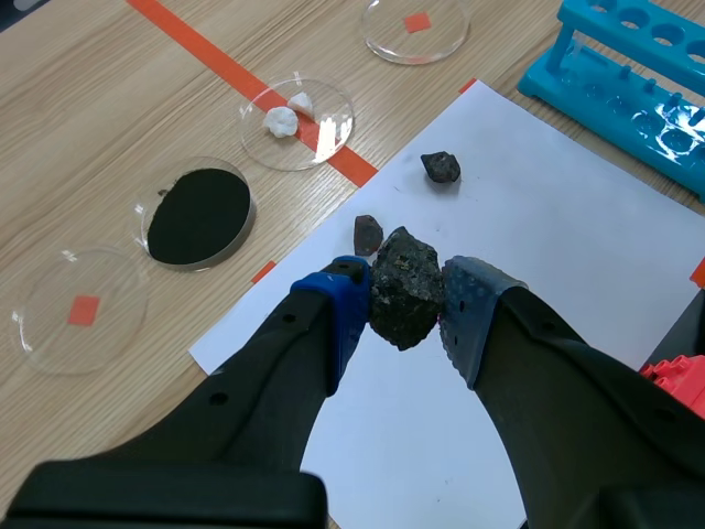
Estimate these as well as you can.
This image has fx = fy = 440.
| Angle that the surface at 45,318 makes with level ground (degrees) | 1° |
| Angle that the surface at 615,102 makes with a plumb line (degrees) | 89° |
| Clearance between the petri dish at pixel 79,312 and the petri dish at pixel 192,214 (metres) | 0.011 m |
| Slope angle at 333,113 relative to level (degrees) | 1° |
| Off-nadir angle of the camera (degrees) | 23° |
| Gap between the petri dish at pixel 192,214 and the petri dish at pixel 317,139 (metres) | 0.016 m |
